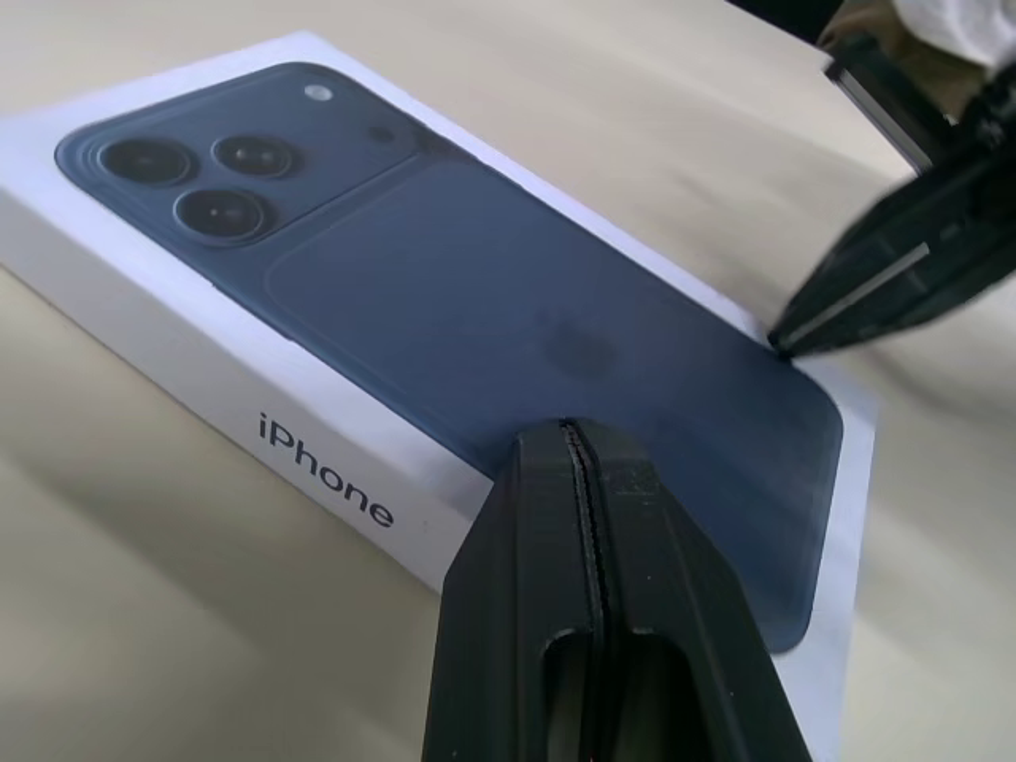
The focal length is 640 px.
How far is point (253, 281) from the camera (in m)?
0.113
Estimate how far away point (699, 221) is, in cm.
23.4
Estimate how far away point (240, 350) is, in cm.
10.4
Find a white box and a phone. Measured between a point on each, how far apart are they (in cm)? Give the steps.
White box: pixel (251, 381), depth ≈ 10.4 cm
Phone: pixel (397, 257), depth ≈ 12.8 cm
Gap across the image ≈ 3.2 cm
Depth gap = 12.8 - 10.4 = 2.4 cm
Total distance = √(gap across the image² + depth gap²) = √(3.2² + 2.4²) = 4.0 cm
